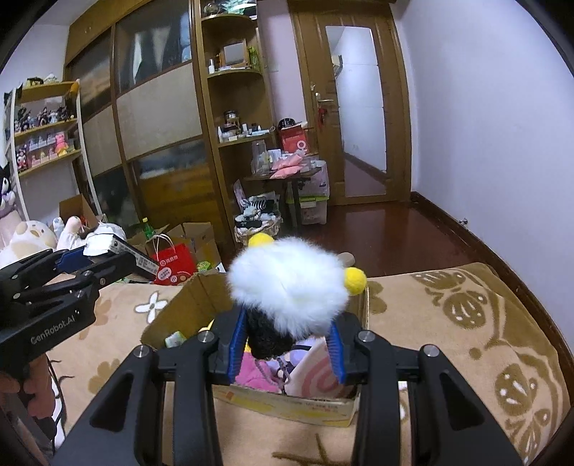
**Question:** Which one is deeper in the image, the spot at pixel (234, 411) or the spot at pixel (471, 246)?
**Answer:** The spot at pixel (471, 246)

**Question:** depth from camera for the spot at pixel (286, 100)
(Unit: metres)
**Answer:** 1.51 m

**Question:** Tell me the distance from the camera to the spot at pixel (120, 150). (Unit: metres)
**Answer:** 1.13 m

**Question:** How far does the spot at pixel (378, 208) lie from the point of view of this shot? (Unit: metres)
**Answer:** 1.82 m

